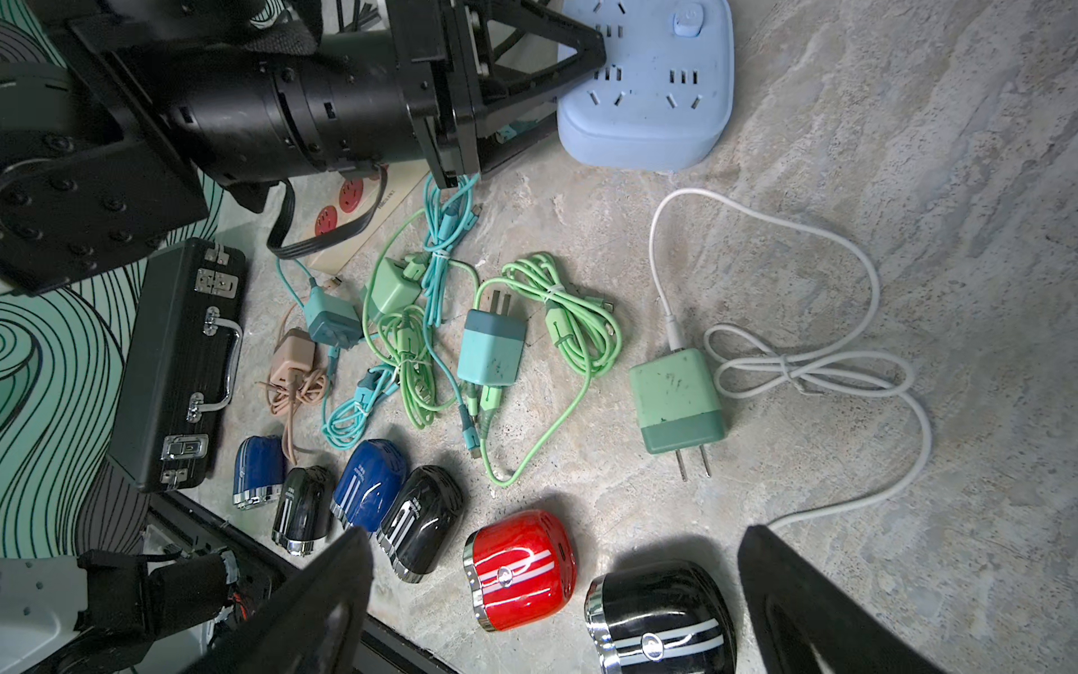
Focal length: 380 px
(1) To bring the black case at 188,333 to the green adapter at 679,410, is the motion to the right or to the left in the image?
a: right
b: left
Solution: a
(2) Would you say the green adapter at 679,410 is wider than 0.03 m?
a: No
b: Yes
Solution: b
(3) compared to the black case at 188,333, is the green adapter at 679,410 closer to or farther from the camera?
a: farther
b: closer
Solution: b
